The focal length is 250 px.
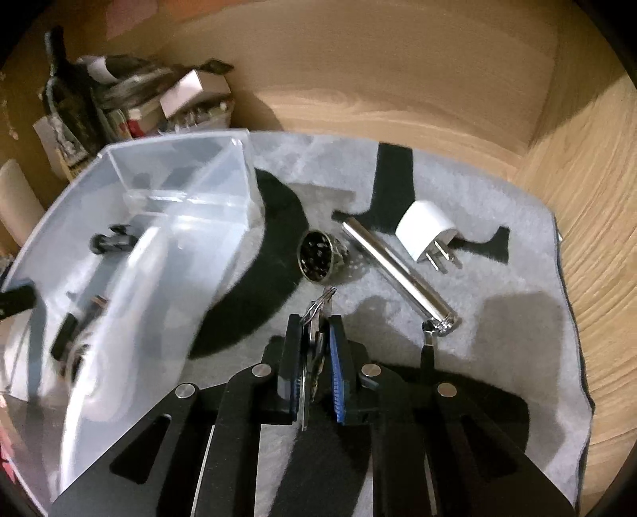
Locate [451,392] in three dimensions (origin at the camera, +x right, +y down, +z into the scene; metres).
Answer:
(0.045, 0.042, 0.062)

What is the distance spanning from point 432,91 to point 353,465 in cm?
36.5

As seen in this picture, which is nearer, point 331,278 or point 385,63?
point 331,278

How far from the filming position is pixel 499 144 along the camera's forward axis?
23.4cm

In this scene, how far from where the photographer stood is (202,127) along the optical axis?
24.7cm

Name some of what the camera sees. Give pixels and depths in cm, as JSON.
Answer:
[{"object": "grey mat", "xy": [498, 338], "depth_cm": 13.0}, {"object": "white plug charger", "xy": [428, 235], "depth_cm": 15.1}, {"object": "bin", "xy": [179, 141], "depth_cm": 14.6}, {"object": "silver tube", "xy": [398, 275], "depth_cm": 15.3}]

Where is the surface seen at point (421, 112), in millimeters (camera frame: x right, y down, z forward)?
(140, -194, 250)

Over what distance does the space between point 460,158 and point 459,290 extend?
0.757 feet

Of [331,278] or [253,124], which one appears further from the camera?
[253,124]

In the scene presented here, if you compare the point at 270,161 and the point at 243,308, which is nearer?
the point at 243,308

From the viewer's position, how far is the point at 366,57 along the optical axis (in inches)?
8.38

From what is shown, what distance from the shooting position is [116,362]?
0.299ft

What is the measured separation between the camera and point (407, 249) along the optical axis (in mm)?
171

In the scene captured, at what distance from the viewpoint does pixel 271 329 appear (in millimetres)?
143

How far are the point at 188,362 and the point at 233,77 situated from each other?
35.6 centimetres

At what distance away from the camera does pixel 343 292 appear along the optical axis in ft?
0.516

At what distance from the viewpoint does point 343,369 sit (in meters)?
0.077

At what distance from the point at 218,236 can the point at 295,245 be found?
0.063 m
